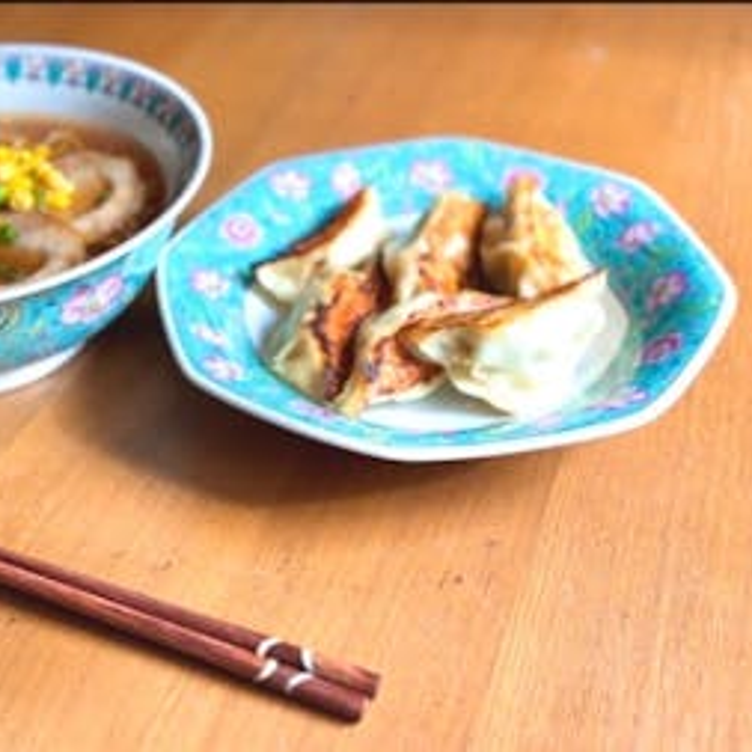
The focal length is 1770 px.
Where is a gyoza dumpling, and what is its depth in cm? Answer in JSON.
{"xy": [518, 346], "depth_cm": 61.1}
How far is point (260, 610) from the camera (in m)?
0.568
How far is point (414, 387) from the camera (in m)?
0.617
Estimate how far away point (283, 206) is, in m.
0.712
